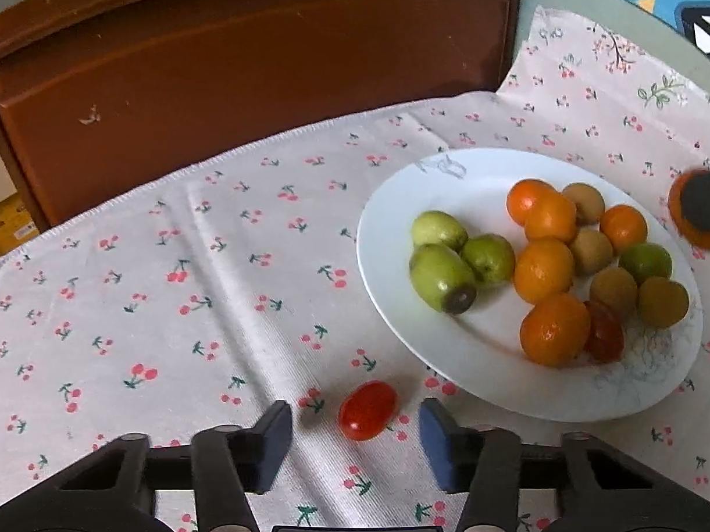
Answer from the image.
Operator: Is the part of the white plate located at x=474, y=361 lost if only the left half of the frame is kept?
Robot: yes
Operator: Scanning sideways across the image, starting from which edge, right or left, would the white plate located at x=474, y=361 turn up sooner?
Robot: right
